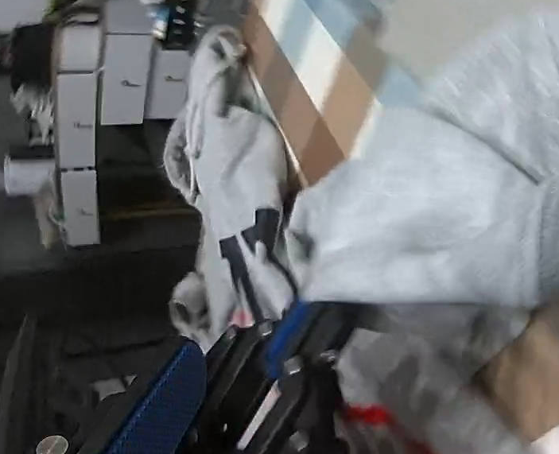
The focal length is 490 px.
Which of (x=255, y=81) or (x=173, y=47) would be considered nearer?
(x=255, y=81)

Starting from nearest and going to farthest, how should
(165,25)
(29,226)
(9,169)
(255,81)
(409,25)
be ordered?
(409,25), (255,81), (165,25), (9,169), (29,226)

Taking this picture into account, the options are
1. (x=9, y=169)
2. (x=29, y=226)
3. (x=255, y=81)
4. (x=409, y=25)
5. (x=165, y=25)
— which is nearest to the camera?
(x=409, y=25)

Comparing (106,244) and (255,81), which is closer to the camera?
(255,81)

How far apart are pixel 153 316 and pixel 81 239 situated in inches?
29.73

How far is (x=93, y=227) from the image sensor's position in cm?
190.6

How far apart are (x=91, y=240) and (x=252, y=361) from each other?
193.9cm

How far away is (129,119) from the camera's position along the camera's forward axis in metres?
1.622

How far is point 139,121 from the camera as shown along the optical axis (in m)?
1.639

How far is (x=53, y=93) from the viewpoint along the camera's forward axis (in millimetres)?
1470

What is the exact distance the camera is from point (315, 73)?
0.391 meters

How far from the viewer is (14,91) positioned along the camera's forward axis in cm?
153.5

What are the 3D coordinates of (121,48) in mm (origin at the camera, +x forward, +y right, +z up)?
(1410, -520, 530)

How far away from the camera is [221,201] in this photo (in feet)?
1.566

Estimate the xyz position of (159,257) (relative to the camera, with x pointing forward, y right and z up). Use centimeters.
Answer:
(215.0, -54.2, -13.6)

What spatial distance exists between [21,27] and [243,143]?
1.288 meters

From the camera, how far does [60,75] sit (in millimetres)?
1411

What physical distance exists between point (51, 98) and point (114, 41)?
33.6 cm

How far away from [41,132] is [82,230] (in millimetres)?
438

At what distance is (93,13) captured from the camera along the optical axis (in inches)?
55.65

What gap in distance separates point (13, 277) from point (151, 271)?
66.0 cm

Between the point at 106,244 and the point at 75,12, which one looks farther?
the point at 106,244

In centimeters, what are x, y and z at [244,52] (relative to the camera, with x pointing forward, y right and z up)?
(54.0, -4.7, 19.8)
